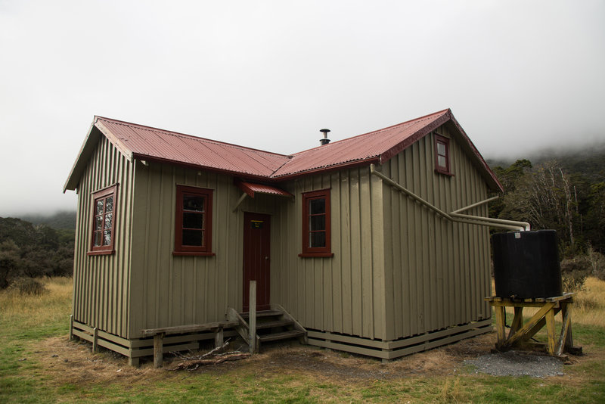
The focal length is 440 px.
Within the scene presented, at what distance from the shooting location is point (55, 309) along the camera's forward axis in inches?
581

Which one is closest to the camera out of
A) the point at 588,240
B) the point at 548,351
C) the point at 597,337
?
the point at 548,351

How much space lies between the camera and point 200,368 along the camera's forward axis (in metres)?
7.63

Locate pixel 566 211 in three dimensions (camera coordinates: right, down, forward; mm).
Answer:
(20712, 743, 34406)

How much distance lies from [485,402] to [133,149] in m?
7.00

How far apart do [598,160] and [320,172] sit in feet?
186

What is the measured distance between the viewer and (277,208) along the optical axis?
10.5 m

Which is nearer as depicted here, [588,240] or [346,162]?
[346,162]

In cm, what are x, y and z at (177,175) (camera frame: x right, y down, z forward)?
(-250, -52, 876)

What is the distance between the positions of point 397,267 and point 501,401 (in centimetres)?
312

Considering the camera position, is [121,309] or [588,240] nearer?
[121,309]

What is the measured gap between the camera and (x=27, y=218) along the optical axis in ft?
246

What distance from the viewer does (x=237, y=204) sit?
31.2ft

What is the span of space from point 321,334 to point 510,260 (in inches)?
156

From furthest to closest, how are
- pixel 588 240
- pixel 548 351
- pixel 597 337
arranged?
1. pixel 588 240
2. pixel 597 337
3. pixel 548 351

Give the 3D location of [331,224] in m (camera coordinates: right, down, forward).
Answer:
(0.61, 0.47, 9.20)

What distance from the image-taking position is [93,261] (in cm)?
981

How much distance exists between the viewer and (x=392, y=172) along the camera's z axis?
867 centimetres

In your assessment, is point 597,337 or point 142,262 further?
point 597,337

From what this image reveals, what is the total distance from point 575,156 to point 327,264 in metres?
75.2

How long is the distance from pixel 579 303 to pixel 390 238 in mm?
9144

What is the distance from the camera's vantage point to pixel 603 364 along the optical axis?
736cm

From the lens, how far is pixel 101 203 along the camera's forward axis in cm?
981
